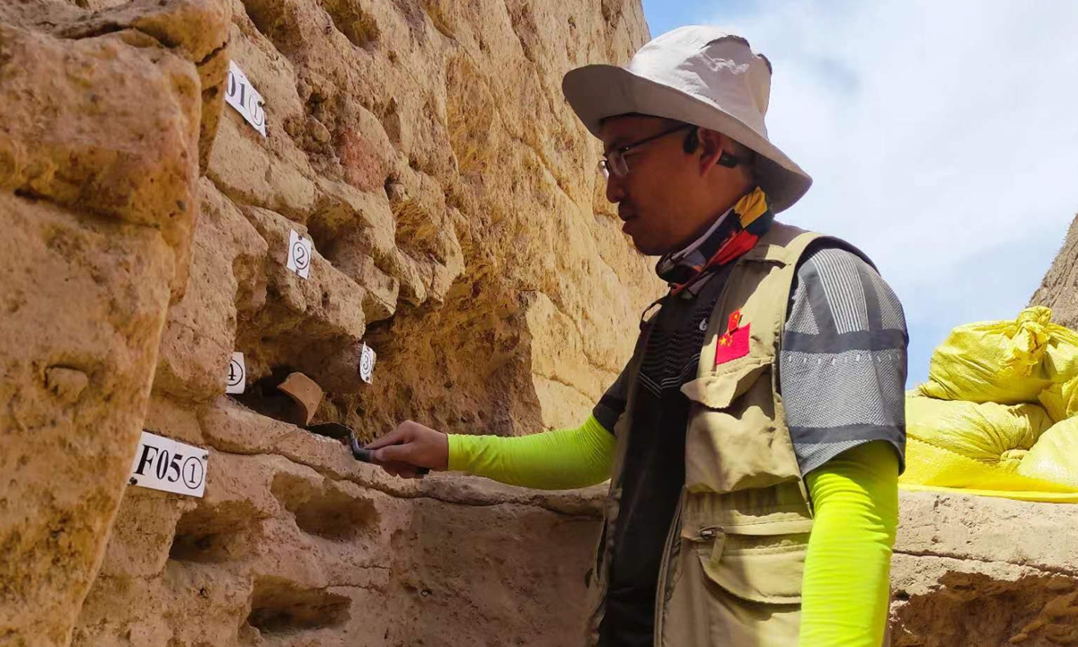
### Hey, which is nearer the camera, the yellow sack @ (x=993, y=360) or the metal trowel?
metal trowel

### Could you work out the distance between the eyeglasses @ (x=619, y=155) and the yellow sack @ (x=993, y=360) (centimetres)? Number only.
128

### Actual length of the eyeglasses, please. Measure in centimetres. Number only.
14

